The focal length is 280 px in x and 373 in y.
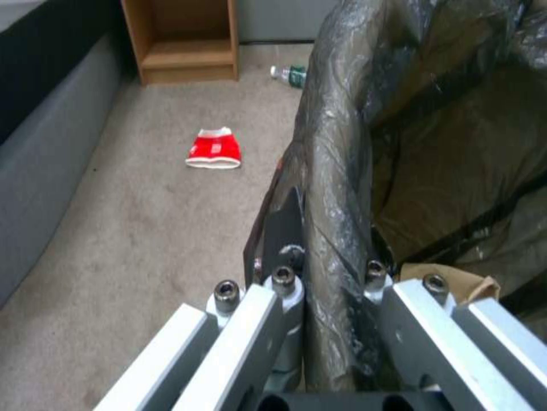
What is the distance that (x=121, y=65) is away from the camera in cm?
115.8

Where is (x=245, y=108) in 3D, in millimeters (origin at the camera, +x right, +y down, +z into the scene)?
(-105, -284, 1055)

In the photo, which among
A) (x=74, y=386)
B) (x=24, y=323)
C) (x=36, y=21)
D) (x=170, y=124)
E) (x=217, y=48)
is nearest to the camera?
(x=74, y=386)

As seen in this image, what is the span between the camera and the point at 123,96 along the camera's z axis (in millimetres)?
1115

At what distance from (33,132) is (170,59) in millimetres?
626

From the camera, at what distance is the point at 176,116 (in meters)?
1.031

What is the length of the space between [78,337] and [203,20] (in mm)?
1124

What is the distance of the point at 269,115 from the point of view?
1.028 metres

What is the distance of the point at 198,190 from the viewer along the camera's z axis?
31.62 inches

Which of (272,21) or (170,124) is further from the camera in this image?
(272,21)

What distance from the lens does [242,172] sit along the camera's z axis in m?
0.846

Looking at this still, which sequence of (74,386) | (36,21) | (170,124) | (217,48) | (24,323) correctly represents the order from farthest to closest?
1. (217,48)
2. (170,124)
3. (36,21)
4. (24,323)
5. (74,386)

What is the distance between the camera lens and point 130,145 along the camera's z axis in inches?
36.60

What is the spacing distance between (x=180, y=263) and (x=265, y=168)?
0.332 m

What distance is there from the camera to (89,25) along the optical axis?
2.961 ft

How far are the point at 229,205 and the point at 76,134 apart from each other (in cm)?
48.4

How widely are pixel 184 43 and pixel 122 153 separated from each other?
55.7 cm

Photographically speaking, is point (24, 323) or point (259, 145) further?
point (259, 145)

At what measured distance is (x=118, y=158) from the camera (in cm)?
88.9

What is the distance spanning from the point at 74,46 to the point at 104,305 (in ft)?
1.968

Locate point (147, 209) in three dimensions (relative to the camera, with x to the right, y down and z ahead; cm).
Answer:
(-34.0, -0.1, 76.2)

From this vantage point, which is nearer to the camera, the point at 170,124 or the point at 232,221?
the point at 232,221

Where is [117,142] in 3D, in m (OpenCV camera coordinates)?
(-0.523, -0.170, 0.939)
